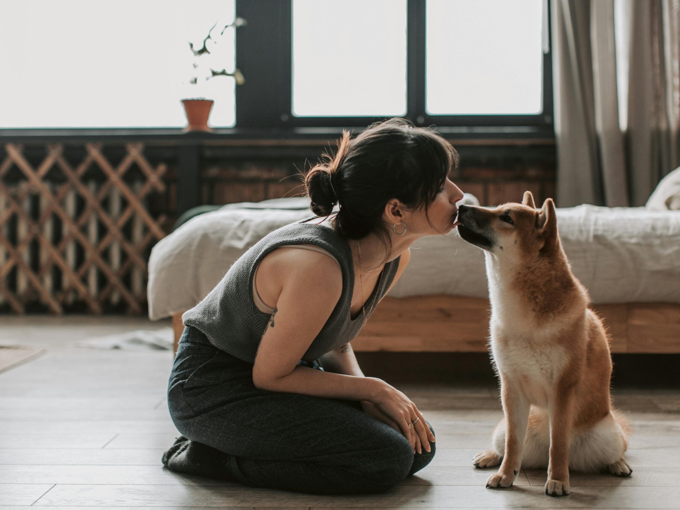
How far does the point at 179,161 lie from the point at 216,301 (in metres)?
2.38

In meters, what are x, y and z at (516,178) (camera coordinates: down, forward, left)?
(-0.41, 3.58, -0.94)

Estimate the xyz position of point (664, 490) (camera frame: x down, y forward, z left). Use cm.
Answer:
(41, 116, -56)

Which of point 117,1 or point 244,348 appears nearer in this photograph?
point 244,348

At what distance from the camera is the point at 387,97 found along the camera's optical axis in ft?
12.1

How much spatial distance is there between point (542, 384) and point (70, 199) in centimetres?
294

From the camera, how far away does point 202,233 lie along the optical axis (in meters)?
1.96

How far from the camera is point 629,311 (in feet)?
6.05

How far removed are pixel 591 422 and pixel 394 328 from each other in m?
0.76

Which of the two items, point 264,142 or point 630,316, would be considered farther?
point 264,142

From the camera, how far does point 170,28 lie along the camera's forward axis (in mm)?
3676

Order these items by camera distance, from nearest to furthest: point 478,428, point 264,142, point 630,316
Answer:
point 478,428
point 630,316
point 264,142

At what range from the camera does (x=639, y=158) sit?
3.23m

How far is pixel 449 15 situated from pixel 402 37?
0.91 feet

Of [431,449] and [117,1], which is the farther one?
[117,1]

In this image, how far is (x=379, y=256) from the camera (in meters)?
1.19

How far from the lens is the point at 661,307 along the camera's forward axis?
183 centimetres

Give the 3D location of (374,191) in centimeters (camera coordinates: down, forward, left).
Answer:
(-10, 108, -6)

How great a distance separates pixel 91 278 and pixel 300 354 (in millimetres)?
2664

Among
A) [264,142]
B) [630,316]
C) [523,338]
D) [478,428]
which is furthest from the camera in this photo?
[264,142]

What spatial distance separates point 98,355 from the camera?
241 centimetres

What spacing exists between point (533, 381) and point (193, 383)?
0.60 metres

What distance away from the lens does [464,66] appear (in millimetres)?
3642
